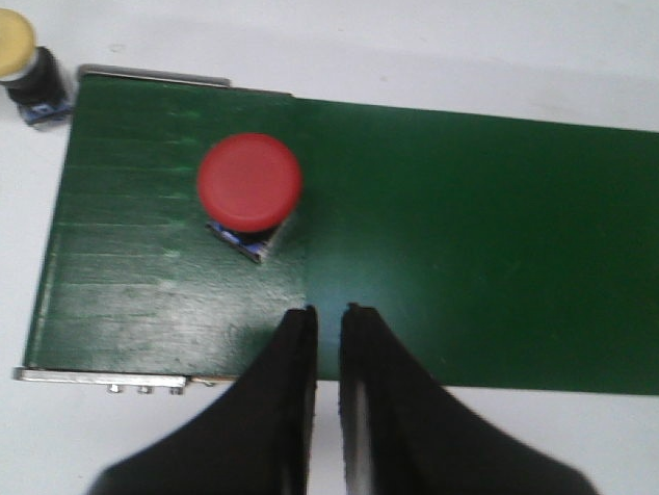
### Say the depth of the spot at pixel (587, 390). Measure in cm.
approximately 26.5 cm

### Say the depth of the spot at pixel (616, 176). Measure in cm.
approximately 28.5 cm

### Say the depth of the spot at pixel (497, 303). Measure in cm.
approximately 26.8 cm

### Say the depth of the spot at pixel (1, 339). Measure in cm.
approximately 30.6 cm

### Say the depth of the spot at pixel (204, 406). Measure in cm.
approximately 31.4 cm

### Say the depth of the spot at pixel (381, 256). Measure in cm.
approximately 26.6 cm

